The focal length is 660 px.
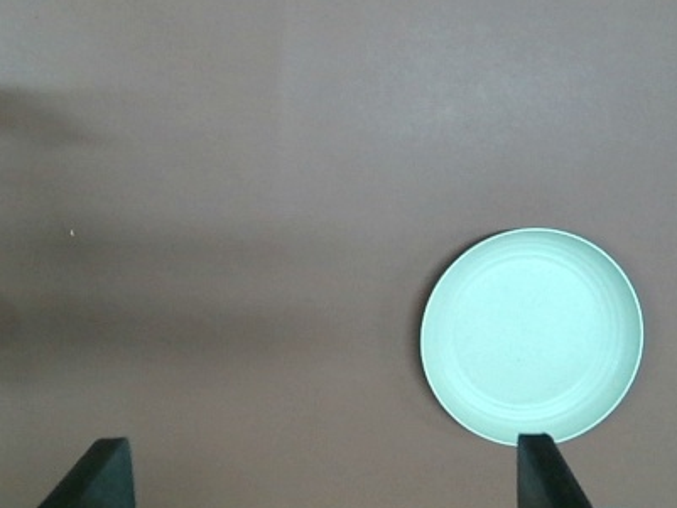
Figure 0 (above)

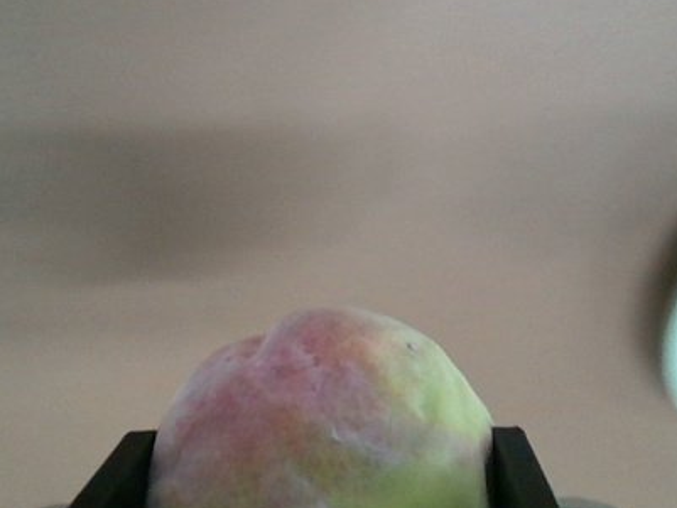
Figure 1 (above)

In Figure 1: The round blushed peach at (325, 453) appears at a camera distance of 12.8cm.
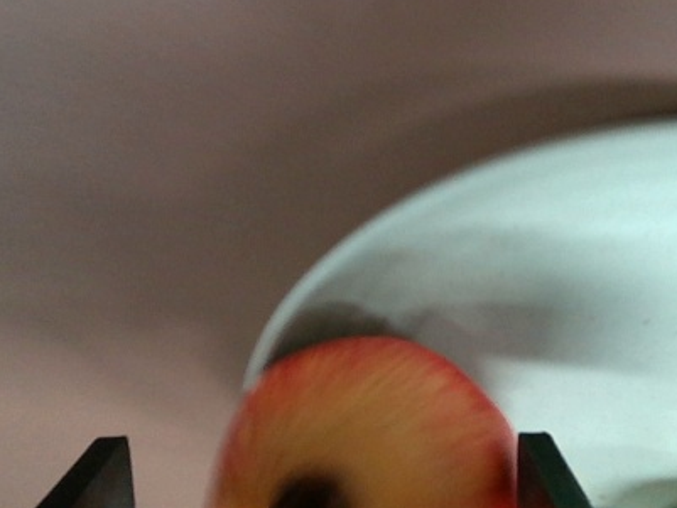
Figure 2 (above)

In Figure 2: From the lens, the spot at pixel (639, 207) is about 14.4cm away.
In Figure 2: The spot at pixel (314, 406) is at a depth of 14.6cm.
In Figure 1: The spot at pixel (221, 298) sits 35.2cm from the camera.
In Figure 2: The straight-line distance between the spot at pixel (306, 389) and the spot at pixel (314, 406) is 0.5cm.
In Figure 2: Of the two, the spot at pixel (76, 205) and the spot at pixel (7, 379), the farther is the spot at pixel (7, 379).
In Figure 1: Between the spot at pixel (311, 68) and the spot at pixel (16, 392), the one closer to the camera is the spot at pixel (311, 68).
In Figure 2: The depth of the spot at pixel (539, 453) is 13.7cm.
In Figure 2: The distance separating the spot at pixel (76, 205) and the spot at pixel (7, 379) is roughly 9.7cm.
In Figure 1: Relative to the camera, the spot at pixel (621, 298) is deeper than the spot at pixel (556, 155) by 5.0cm.
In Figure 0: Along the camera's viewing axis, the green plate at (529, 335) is 66.5cm out.
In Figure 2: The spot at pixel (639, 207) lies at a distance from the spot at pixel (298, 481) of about 9.6cm.
